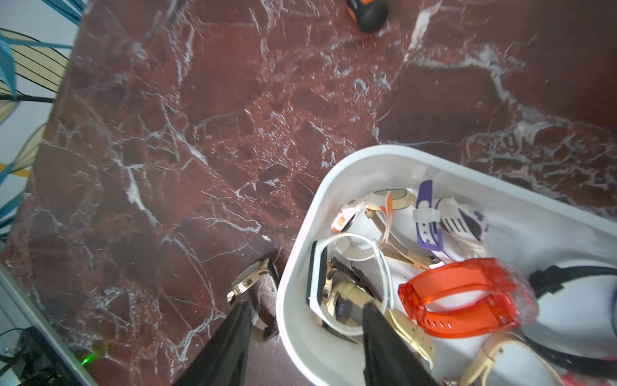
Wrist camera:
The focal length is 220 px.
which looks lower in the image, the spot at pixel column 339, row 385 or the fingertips the spot at pixel column 339, row 385
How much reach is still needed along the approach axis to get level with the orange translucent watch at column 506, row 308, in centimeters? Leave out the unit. 3.7
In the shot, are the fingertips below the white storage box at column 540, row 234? yes
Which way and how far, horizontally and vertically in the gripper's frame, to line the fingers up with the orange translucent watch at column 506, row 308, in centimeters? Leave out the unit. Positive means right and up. [+13.8, -4.6]
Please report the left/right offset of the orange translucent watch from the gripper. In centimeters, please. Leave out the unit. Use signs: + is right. +13.8
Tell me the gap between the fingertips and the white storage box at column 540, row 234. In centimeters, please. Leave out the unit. 18.9
